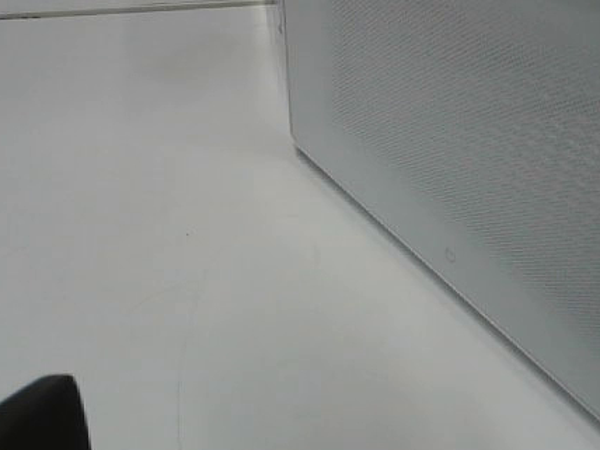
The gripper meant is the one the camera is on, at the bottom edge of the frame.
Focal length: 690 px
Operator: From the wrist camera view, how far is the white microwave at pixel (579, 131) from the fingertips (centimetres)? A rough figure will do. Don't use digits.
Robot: twenty-one centimetres
